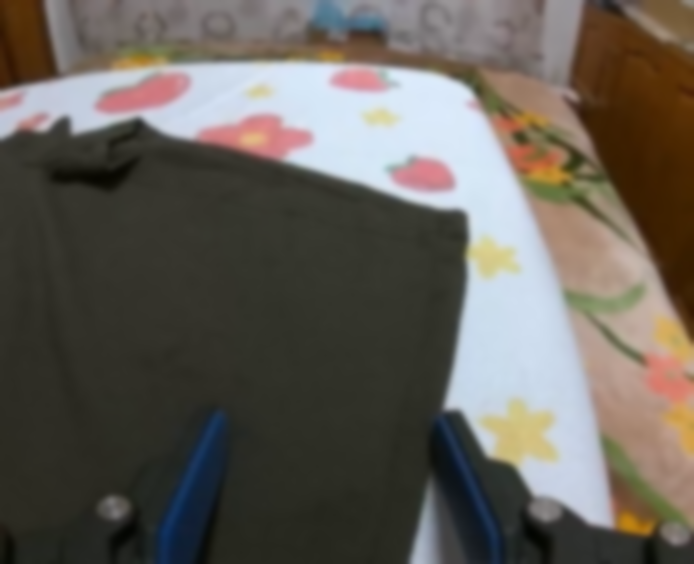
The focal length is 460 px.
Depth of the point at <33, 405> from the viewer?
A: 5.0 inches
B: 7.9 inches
A
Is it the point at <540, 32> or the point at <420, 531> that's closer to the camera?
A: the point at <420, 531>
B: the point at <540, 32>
A
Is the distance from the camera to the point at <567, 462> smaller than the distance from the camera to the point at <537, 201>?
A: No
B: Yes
B
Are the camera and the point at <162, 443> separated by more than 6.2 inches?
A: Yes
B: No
B
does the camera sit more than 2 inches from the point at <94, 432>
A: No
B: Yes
B
